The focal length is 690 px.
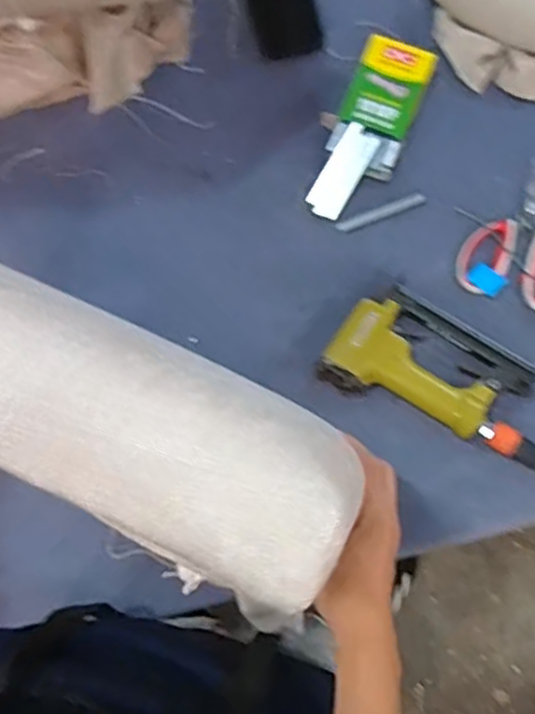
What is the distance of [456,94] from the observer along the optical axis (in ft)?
2.554

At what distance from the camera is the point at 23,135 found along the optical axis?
834mm

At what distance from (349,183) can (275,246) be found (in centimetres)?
11.1

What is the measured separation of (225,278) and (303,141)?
19.0 cm

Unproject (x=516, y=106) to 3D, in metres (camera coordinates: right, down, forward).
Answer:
(0.289, -0.291, 0.778)

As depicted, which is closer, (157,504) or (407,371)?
(157,504)

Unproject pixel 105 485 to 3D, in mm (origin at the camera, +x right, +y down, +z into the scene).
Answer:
(-58, 47, 257)

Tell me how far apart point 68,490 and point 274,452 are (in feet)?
0.250

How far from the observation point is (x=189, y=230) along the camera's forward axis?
773 mm

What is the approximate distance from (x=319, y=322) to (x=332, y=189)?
16.1cm

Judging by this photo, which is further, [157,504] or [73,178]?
[73,178]

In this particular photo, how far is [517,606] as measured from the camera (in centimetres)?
134.9

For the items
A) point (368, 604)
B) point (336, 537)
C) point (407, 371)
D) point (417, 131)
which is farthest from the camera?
point (417, 131)

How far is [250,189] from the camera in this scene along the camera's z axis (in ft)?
2.576

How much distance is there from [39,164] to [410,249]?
0.437 meters

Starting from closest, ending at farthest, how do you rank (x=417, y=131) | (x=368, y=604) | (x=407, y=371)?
(x=368, y=604) < (x=407, y=371) < (x=417, y=131)

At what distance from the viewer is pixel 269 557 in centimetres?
24.4

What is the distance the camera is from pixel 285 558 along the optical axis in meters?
0.243

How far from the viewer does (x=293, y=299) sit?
743mm

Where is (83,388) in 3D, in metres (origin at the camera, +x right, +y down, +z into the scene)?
(-0.068, 0.012, 0.269)

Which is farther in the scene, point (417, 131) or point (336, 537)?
point (417, 131)

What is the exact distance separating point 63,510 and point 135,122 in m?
0.433

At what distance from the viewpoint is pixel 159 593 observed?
0.677 meters
